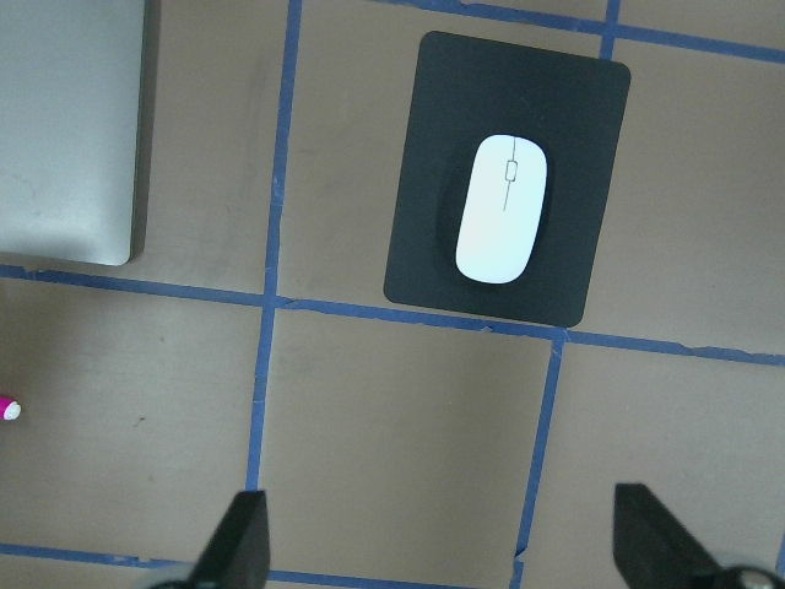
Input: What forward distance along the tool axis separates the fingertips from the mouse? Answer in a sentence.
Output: To be level with the mouse, the gripper must still advance 0.283 m.
